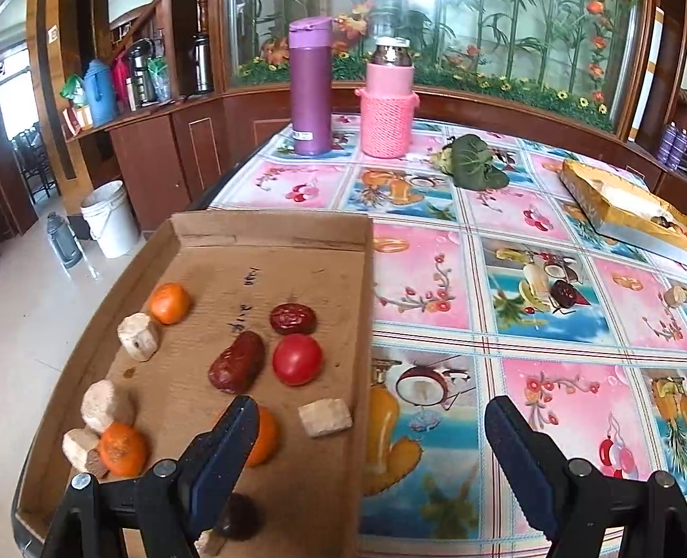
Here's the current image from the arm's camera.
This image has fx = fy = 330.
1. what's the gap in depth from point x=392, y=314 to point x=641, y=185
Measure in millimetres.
Approximately 218 millimetres.
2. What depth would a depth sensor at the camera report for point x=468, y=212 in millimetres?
Approximately 358 millimetres.
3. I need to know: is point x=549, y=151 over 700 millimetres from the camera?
No.
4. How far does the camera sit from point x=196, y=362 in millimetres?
Approximately 209 millimetres.
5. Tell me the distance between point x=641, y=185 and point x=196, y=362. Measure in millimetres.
Approximately 825 millimetres.
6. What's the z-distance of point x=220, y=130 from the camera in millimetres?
Approximately 1320 millimetres.
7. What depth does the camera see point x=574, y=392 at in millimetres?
Approximately 184 millimetres.
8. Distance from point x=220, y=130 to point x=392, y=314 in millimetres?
Approximately 1422 millimetres.
